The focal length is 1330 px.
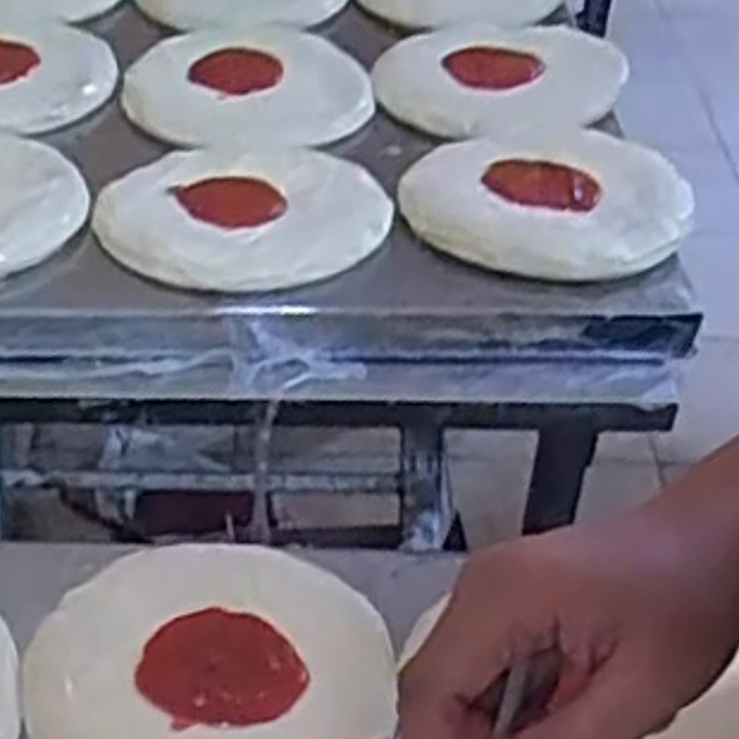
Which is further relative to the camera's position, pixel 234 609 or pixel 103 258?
pixel 103 258

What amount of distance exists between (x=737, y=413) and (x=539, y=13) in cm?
95.5

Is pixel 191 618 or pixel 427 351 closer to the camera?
pixel 191 618

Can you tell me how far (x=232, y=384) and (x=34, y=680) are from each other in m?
0.238

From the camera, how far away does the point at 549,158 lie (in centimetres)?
103.0

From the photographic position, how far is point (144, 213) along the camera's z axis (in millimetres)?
925

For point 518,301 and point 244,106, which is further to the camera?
point 244,106

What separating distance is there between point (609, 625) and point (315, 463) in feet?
1.980

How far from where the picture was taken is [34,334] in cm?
84.9

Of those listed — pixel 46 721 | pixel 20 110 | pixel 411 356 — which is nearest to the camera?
pixel 46 721

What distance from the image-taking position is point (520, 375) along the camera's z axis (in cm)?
87.5

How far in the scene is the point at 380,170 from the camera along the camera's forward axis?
101.3cm

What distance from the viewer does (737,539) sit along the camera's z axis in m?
0.413

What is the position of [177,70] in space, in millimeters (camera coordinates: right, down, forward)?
(-159, -246, 1115)

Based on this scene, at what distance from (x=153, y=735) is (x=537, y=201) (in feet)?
1.567

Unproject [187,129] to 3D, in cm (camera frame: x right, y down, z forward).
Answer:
(-14.1, -18.3, 103.3)

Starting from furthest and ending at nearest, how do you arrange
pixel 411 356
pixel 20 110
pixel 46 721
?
pixel 20 110
pixel 411 356
pixel 46 721

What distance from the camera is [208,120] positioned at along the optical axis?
1.049 m

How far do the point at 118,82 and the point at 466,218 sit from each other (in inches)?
13.72

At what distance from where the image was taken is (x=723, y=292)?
2.399m

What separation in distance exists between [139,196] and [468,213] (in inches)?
9.06

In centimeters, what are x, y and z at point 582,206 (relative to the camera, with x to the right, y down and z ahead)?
(14.6, -11.2, 95.6)

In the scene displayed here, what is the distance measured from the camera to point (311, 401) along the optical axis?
0.849 meters
